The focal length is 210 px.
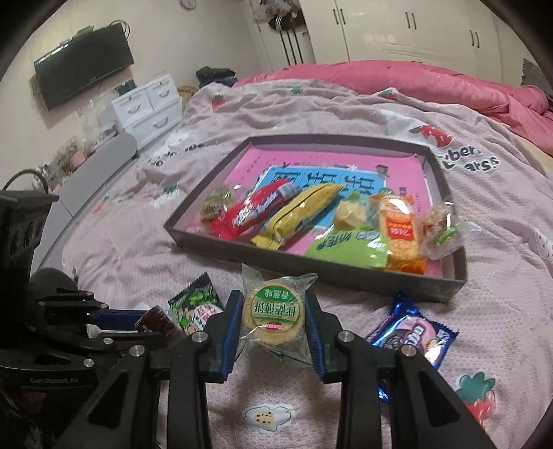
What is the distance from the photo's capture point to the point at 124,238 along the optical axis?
277mm

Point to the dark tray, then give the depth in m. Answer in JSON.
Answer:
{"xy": [310, 268], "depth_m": 0.160}

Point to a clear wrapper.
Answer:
[274, 311]

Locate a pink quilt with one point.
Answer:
[414, 82]

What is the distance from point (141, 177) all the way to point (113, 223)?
12.1cm

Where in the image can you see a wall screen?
(82, 65)

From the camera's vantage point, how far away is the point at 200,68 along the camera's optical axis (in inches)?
68.31

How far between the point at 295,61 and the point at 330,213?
3353 mm

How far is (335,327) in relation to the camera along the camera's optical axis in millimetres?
82

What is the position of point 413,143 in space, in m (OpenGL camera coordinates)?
(0.199, 0.122, -0.248)

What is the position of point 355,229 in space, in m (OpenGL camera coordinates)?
(0.067, -0.003, -0.171)

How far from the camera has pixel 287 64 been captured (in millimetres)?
2573

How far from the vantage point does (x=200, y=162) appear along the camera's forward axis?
0.35 m

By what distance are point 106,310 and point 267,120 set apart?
1.516 ft

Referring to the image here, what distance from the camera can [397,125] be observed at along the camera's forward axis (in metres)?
0.32

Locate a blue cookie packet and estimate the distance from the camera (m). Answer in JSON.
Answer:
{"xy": [414, 337], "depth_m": 0.102}

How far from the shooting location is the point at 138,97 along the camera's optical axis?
3.284ft

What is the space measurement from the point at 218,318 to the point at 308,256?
0.08 m

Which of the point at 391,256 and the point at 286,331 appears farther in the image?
the point at 391,256

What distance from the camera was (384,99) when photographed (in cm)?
41.5

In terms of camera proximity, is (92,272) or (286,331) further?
(92,272)
